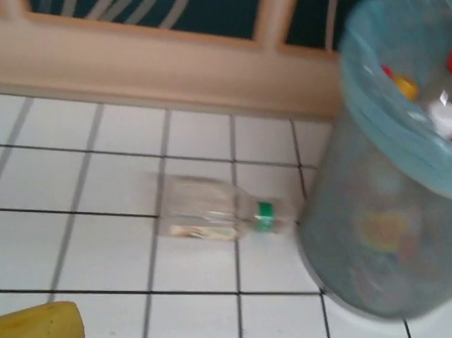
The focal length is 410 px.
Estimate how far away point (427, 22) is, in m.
0.422
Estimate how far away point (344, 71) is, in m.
0.310
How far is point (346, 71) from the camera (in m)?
0.306
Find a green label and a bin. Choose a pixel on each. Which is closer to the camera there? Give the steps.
Green label: pixel (265, 209), depth ≈ 49.1 cm
Bin: pixel (409, 219), depth ≈ 32.8 cm
Depths: 32.8 < 49.1
Closer to the camera: bin
